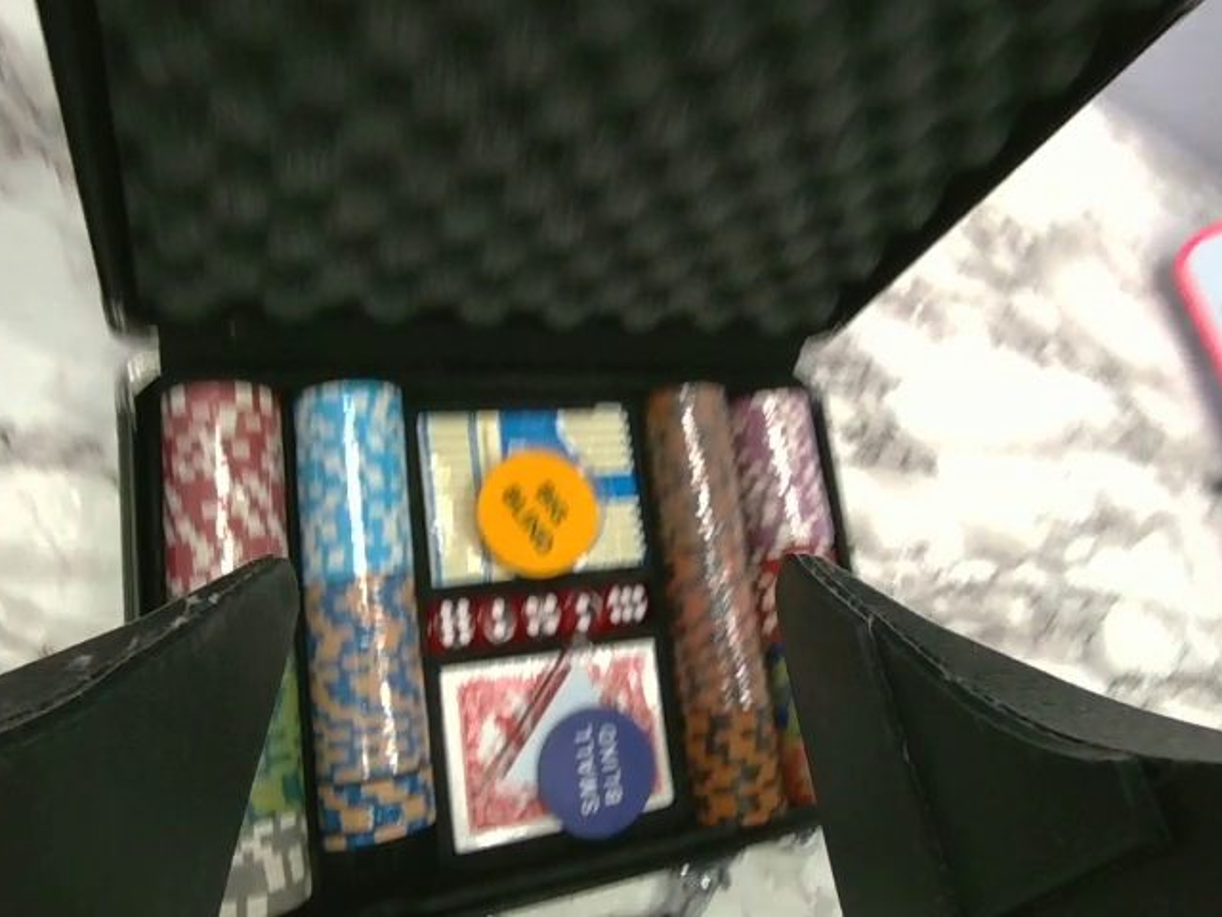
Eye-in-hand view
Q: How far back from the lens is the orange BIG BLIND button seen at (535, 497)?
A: Roughly 32.3 centimetres
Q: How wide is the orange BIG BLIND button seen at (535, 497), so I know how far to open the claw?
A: Roughly 4.8 centimetres
